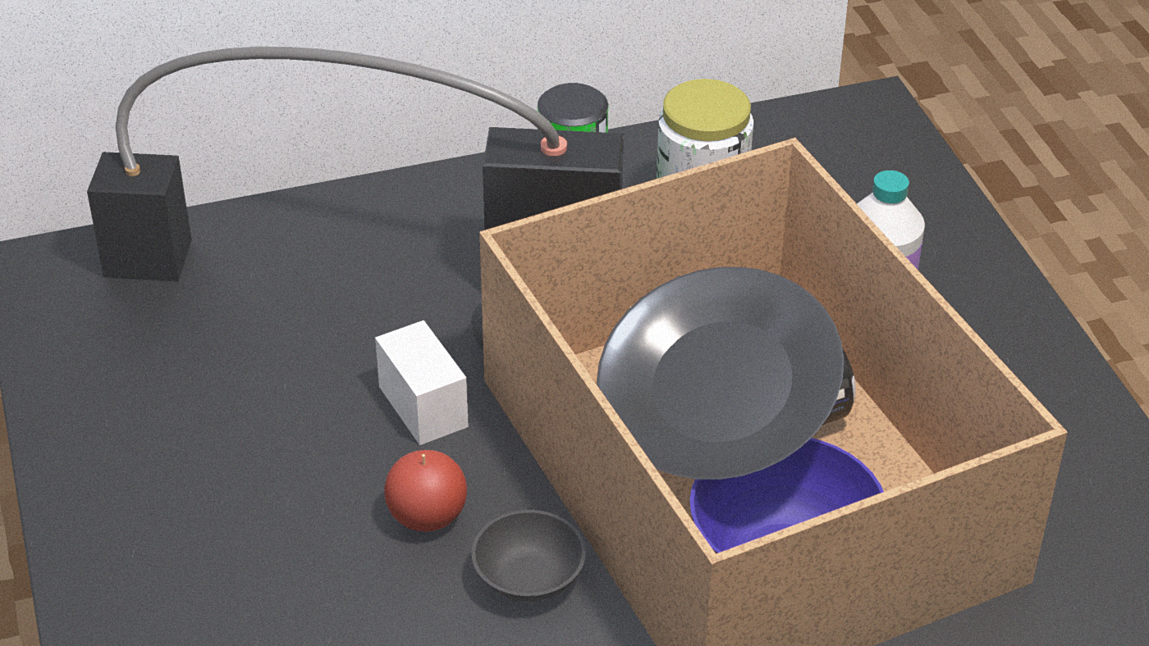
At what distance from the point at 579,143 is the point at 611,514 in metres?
0.375

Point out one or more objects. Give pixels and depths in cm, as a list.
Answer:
- bowl (528, 555): 166.8 cm

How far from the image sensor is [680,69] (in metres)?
2.281

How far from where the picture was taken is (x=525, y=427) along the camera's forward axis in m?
1.752

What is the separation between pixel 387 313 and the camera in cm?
188.9

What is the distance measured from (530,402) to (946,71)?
196.1cm

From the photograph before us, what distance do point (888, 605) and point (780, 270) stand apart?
41.6 centimetres

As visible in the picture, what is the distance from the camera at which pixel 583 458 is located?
5.366 ft

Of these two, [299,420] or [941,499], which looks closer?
[941,499]

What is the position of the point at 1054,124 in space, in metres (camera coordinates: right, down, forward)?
(0.783, -0.325, 3.390)

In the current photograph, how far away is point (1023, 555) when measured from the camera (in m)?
1.622

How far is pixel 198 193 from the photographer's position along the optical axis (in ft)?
7.198

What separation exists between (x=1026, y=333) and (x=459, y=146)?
0.687 meters

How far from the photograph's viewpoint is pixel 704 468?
5.377 feet

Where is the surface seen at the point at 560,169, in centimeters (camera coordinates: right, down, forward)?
(-1.2, -13.3, 180.0)

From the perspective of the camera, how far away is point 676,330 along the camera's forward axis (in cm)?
172.9

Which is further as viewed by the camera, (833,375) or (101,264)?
(101,264)
